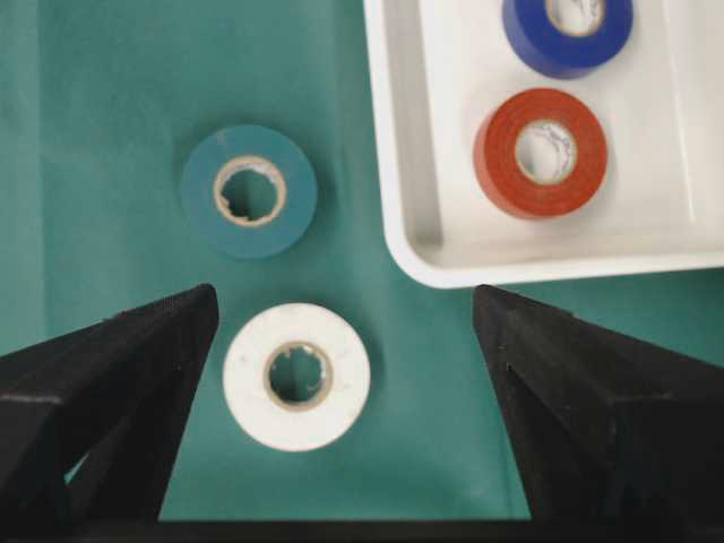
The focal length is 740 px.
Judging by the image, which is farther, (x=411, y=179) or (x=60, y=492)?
(x=411, y=179)

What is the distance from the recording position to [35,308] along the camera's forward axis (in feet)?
1.215

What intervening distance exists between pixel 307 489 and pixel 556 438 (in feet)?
0.914

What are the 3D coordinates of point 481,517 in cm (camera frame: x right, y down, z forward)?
(6.7, 12.7, 39.8)

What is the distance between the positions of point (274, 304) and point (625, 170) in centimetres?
22.1

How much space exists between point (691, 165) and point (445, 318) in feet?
0.591

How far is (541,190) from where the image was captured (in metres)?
0.405

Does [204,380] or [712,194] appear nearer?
[204,380]

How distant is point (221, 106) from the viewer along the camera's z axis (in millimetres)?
396

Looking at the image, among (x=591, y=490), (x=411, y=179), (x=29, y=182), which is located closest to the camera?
(x=591, y=490)

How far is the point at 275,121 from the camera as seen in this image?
1.312 feet

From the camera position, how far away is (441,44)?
1.386 ft

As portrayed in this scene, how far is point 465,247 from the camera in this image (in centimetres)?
41.1

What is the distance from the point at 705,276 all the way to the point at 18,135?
15.47 inches

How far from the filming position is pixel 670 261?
390 mm

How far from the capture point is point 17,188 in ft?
1.226

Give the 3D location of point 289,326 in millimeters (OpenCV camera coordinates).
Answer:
(-35, 22, 377)

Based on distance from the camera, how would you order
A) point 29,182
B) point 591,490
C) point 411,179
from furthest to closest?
point 411,179, point 29,182, point 591,490

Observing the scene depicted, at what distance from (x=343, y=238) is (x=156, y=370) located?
0.914 feet

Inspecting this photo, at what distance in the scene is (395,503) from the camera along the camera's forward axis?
0.391 metres

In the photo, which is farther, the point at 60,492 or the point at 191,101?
the point at 191,101

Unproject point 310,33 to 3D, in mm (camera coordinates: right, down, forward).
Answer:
(-26, -139, 408)

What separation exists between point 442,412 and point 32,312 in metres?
0.220
